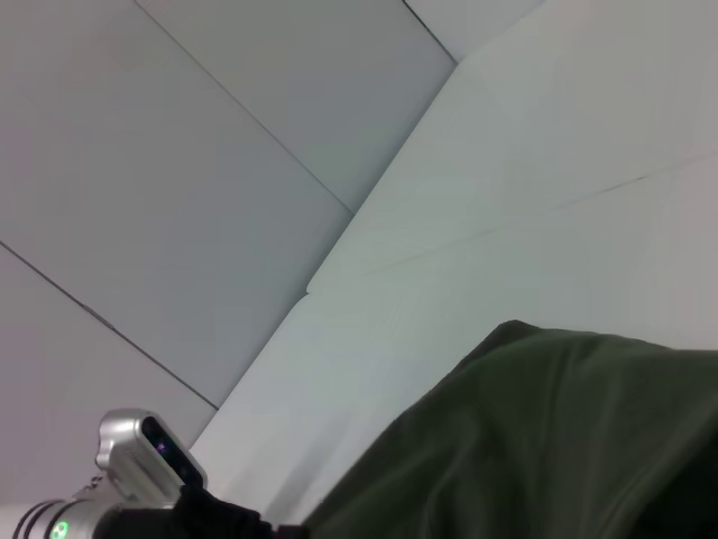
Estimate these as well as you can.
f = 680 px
Between the spot at column 237, row 301 and the shirt at column 539, row 450, the distance is 675 millimeters.
For the shirt at column 539, row 450 versus the spot at column 80, row 215, the deeper object is the spot at column 80, row 215.
The spot at column 230, row 371 lies at roughly 968 millimeters from the camera.
The spot at column 46, row 227 has a depth from the camera of 868 millimeters.
Measured from the camera, the spot at column 461, row 44 is 1263 millimeters away.
The distance between the camera and the spot at column 200, row 111 comes out to 1009 millimeters.
Between the spot at column 230, row 371 and the spot at column 46, row 227, the distance is 306 millimeters.
